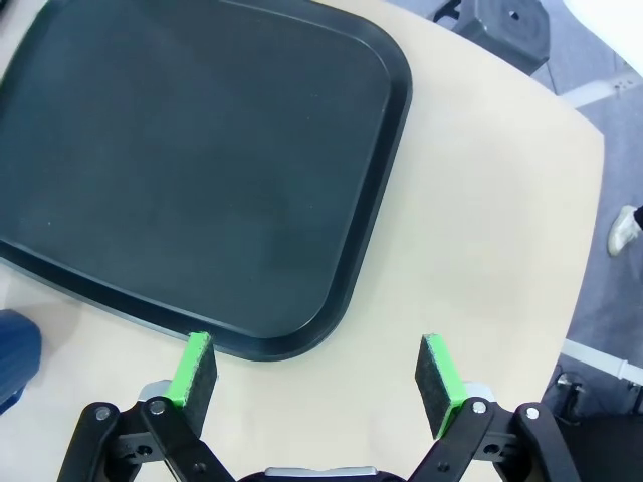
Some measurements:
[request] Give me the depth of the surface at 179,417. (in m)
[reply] The surface at 179,417 sits about 0.085m away.
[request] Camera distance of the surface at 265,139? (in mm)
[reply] The surface at 265,139 sits about 248mm away.
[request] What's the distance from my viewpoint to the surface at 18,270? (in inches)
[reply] Looks like 8.4in.
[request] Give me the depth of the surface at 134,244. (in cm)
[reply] Approximately 23.8cm.
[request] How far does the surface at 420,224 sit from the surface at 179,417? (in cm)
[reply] It's about 22.7cm.
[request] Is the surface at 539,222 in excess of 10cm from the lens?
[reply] Yes
